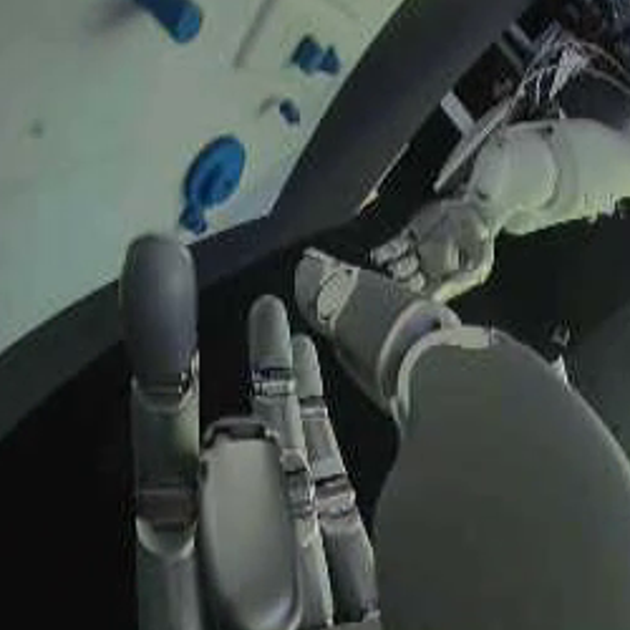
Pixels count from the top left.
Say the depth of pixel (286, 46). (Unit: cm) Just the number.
25.6
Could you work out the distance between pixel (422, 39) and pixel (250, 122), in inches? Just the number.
10.7
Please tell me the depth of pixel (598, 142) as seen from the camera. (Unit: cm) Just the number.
33.8
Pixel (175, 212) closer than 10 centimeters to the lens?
No
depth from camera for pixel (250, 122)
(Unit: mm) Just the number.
303
